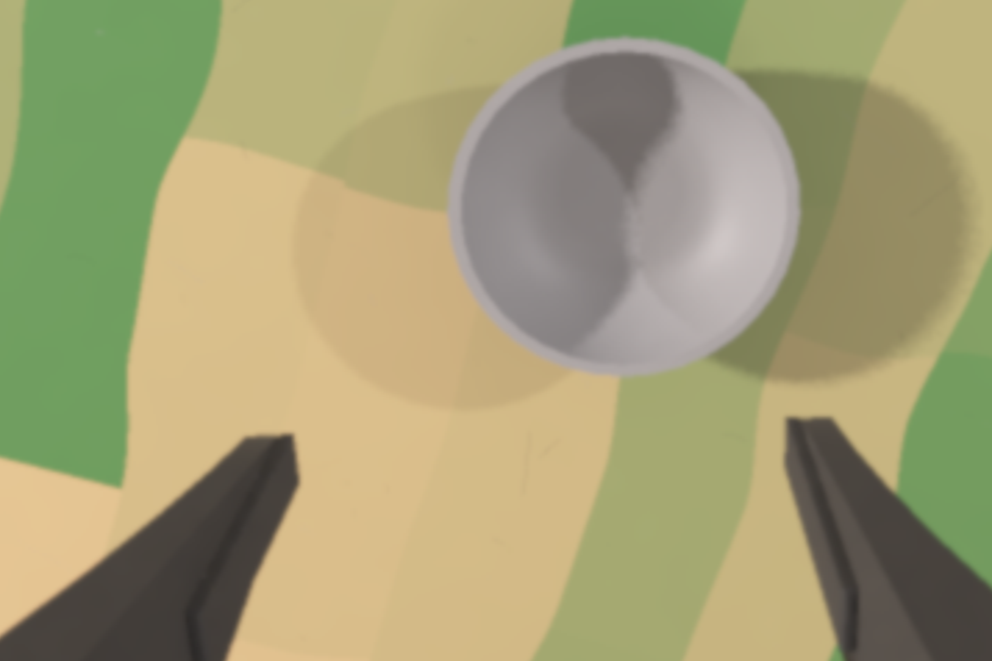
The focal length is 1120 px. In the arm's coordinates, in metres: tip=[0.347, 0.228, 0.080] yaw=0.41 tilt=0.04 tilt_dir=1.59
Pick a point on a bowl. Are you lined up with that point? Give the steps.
Bowl: pixel (623, 206)
Where the gripper would land: (560, 185)
Error right in the picture ≈ 0.016 m
Error up in the picture ≈ -0.006 m
Picture right, in the arm's axes = (cos(yaw), sin(yaw)) = (cos(0.41), sin(0.41)) = (0.917, 0.399)
Picture up, in the arm's axes = (-sin(yaw), cos(yaw)) = (-0.399, 0.917)
Move = error right × picture right + error up × picture up = 0.016 × (0.917, 0.399) + (-0.006) × (-0.399, 0.917) = (0.017, 0.001) m
Goal = tip + move = (0.347, 0.228) + (0.017, 0.001) = (0.364, 0.229) m
Distance to move = √(0.017² + 0.001²) = 0.017 m
Lined up (within 0.02 m)? 0.017 < 0.02, so yes
